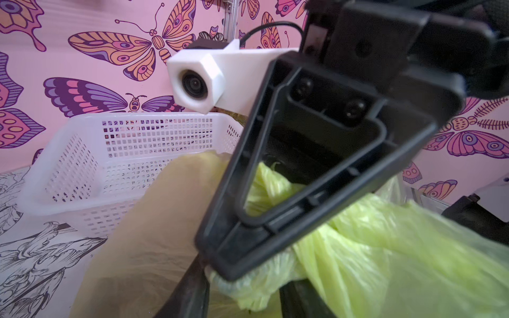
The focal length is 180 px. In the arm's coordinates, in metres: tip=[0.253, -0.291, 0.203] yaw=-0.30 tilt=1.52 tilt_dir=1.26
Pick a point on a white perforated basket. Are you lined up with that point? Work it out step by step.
White perforated basket: pixel (94, 170)
Where the gripper would land if it went straight down: (246, 256)
Offset right in the picture ~ -0.292 m
Offset up in the picture ~ 0.251 m
Picture right, in the arm's axes = (cos(yaw), sin(yaw)) = (cos(-0.30), sin(-0.30)) = (0.955, -0.296)
Picture up, in the arm's axes = (-sin(yaw), cos(yaw)) = (0.296, 0.955)
Move = offset right * picture right + offset up * picture up = -0.292 * (0.955, -0.296) + 0.251 * (0.296, 0.955) = (-0.205, 0.326) m
New position = tip + move = (0.253, -0.291) + (-0.205, 0.326) = (0.048, 0.035) m
Length of the move = sqrt((-0.205)**2 + 0.326**2) = 0.385 m
Lined up (within 0.02 m)? 0.385 >= 0.02, so no
